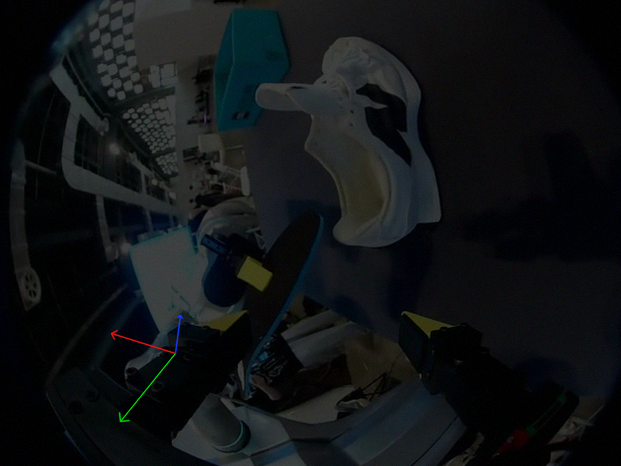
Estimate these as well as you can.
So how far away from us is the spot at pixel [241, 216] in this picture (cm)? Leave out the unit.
247.9
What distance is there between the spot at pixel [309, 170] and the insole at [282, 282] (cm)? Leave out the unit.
32.4
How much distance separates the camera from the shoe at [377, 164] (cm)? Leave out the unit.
17.3
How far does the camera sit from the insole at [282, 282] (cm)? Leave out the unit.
18.4
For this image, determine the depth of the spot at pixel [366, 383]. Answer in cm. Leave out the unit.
211.3
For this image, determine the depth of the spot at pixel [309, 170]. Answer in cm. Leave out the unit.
45.0
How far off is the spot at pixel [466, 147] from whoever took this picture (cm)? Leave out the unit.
15.9
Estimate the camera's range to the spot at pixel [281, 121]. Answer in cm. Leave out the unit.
50.1
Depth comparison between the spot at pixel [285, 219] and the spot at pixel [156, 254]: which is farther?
spot at pixel [156, 254]
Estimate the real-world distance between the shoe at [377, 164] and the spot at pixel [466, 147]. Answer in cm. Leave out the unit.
10.7
